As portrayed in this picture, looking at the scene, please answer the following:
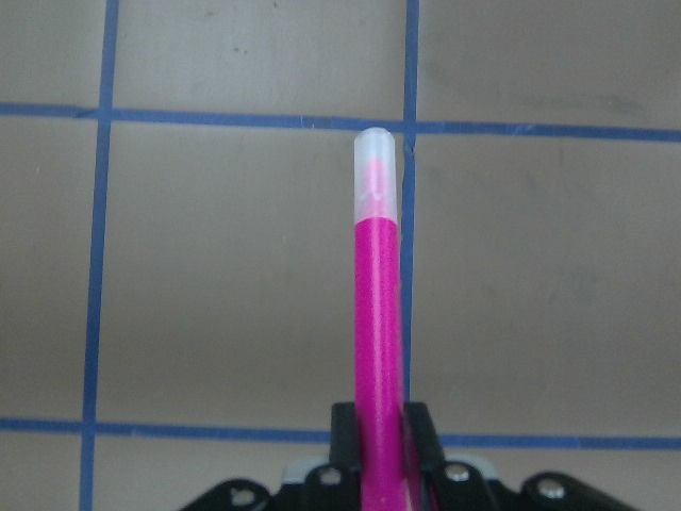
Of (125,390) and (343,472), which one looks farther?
(125,390)

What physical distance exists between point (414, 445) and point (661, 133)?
0.38 meters

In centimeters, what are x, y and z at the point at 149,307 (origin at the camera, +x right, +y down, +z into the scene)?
(-14.9, 4.0, 38.3)

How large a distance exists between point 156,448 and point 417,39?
37.8cm

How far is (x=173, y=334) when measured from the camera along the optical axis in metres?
0.38

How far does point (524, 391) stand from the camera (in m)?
0.38

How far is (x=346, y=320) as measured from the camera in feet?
1.26

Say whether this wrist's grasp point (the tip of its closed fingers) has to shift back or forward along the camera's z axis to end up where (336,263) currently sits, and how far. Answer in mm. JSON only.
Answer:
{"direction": "forward", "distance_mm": 225}

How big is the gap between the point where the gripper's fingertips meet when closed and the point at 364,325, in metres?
0.04

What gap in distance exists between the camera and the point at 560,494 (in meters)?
0.10

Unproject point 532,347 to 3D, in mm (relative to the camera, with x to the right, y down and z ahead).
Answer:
(147, 71, 383)

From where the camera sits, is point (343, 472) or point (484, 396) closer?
point (343, 472)

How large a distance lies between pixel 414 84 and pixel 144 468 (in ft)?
1.20

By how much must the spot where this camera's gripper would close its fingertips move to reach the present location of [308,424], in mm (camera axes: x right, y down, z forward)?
(-38, 71, 219)

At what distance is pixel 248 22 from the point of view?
394mm

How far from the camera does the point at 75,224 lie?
0.39 metres

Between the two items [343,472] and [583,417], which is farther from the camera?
[583,417]

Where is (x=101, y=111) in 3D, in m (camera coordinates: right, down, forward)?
(-0.190, -0.114, 0.390)

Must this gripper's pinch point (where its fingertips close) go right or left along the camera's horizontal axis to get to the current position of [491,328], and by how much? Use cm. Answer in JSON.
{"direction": "right", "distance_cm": 10.3}

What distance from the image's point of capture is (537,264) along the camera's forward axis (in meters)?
0.39

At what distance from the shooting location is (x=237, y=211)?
1.268 feet

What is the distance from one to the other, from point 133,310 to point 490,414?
286mm

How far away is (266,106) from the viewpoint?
391 millimetres

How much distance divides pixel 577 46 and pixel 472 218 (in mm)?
163

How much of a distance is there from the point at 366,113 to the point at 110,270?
0.23 metres
